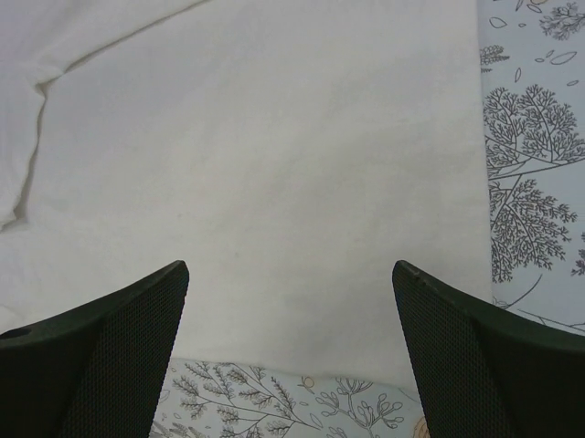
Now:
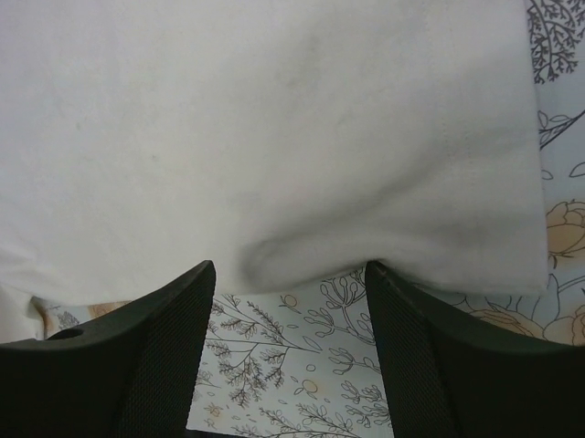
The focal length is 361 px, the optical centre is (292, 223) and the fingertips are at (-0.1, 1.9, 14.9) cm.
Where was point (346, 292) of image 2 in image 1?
[355, 384]
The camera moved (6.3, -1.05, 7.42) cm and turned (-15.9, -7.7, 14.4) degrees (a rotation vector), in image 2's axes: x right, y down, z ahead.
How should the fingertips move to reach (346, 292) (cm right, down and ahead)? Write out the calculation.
In image 1: (355, 384)
Lens distortion: small
Corrected for the turn = (355, 384) rotated by (15.9, 7.7, -14.4) degrees = (425, 254)
Disparity in x = 425 − 346 = 79 px
Pixels from centre = 425 − 292 = 133 px
Depth = (focal length × move right − pixels from centre × move ahead) ÷ disparity = (361 × 6.3 − 133 × 7.42) ÷ 79 = (2274.3 − 986.86) ÷ 79 = 1287.44 ÷ 79 = 16.3 cm
Right of the camera = (x − centre x) × depth ÷ focal length = (346 − 292) × 16.3 ÷ 361 = 2.4 cm
Down from the camera = (y − centre y) × depth ÷ focal length = (292 − 223) × 16.3 ÷ 361 = 3.1 cm
Offset = (right, down, depth) − fingertips = (2.4, 3.1, 16.3) − (-0.1, 1.9, 14.9) = (2.5, 1.2, 1.4) cm
Would the fingertips close on that exact spot? maybe
